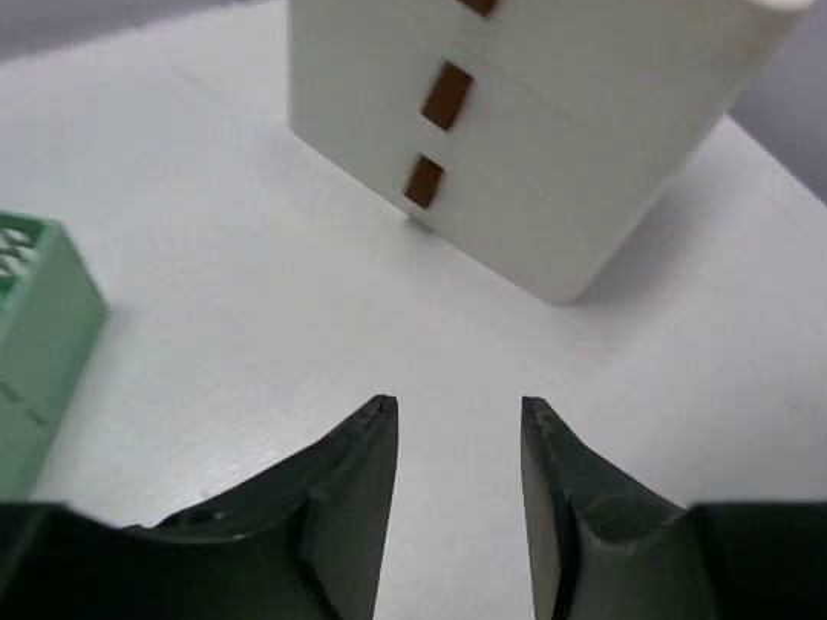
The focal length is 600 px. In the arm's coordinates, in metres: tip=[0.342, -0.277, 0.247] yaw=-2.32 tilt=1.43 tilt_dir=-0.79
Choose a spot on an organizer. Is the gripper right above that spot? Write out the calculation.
Organizer: pixel (523, 106)
Going straight down, the gripper lands at: (365, 569)
Offset right in the image ≈ 0.051 m
Offset up in the image ≈ 0.225 m
Image right, in the arm's axes = (cos(yaw), sin(yaw)) = (cos(-2.32), sin(-2.32)) = (-0.681, -0.732)
Image up, in the arm's axes = (-sin(yaw), cos(yaw)) = (0.732, -0.681)
Move = offset right × image right + offset up × image up = 0.051 × (-0.681, -0.732) + 0.225 × (0.732, -0.681) = (0.130, -0.191) m
Goal = tip + move = (0.342, -0.277) + (0.130, -0.191) = (0.472, -0.468) m
Distance to move = √(0.130² + (-0.191)²) = 0.231 m
Lined up (within 0.02 m)? 0.231 ≥ 0.02, so no
